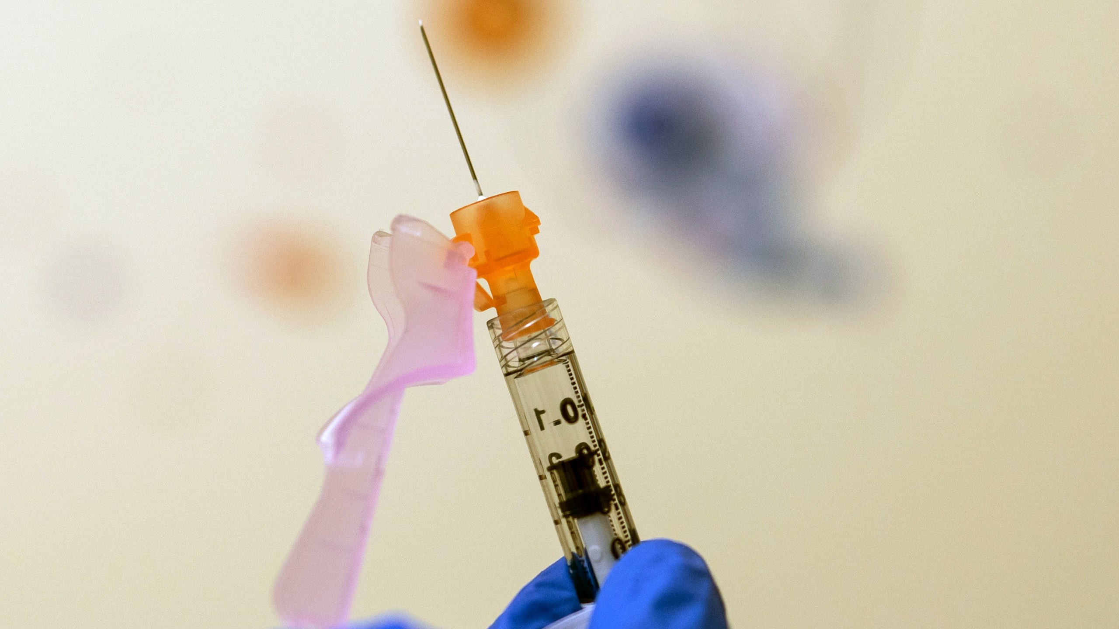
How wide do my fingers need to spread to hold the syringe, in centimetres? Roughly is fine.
1 centimetre
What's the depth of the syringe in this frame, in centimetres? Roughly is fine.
17 centimetres
